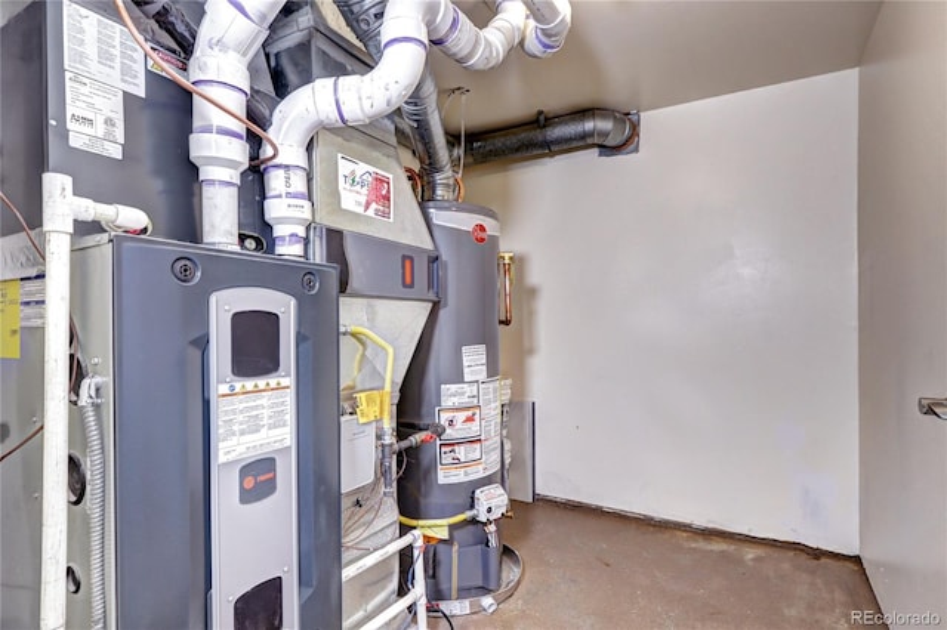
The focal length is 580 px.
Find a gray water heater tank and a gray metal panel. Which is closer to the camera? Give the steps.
Gray water heater tank: at (457, 402), depth ≈ 203.5 cm
Gray metal panel: at (378, 160), depth ≈ 170.9 cm
Compare the depths: 170.9 < 203.5
Answer: gray metal panel
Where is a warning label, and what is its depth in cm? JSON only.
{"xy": [468, 442], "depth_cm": 205.6}
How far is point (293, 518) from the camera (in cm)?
117.6
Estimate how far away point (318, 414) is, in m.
1.236
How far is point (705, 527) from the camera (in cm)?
265.0
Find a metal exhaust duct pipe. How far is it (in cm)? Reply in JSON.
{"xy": [555, 136], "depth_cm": 279.0}
